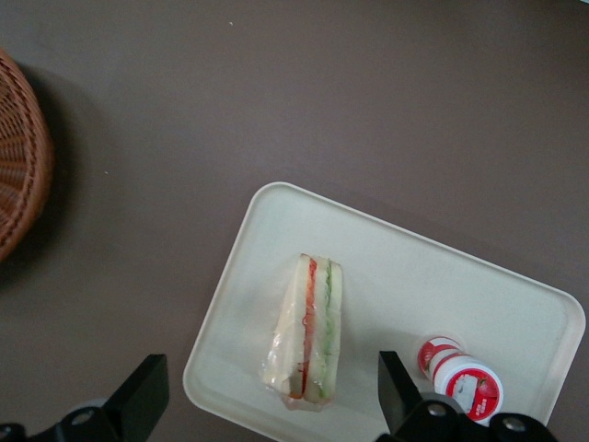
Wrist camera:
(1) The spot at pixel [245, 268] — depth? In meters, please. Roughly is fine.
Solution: 0.40 meters
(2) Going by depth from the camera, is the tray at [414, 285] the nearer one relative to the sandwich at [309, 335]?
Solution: No
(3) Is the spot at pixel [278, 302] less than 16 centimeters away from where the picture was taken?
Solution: No
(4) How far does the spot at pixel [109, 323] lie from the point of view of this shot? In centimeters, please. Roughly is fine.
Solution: 41 centimeters
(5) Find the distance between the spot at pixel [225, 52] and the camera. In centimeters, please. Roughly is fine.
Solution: 40 centimeters
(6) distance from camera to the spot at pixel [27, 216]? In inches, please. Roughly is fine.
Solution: 14 inches
